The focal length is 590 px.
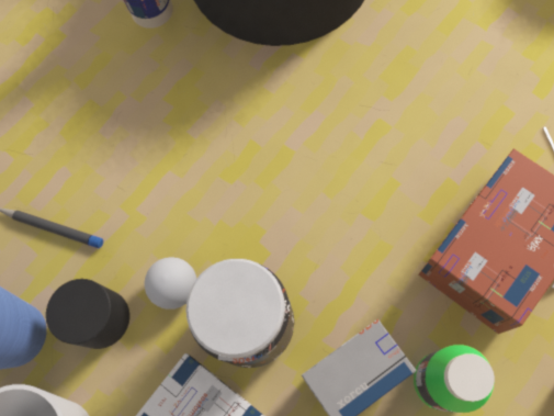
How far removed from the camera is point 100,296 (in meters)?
0.47

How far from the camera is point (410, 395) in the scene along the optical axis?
0.47 m

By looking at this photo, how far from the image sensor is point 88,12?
608 mm

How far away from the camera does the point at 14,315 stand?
17.58 inches

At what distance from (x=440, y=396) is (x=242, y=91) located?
12.89 inches

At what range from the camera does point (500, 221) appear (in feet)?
1.47

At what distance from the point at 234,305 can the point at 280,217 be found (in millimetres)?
139

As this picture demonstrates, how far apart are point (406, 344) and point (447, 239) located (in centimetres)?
9.9

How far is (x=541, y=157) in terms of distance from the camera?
527 mm

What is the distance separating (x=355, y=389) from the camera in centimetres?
39.5

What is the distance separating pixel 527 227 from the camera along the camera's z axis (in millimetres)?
446

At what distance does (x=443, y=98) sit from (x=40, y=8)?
413 millimetres

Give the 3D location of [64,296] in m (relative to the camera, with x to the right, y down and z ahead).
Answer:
(-0.166, 0.070, 0.469)

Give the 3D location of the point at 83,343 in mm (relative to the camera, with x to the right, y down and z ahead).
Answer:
(-148, 104, 458)

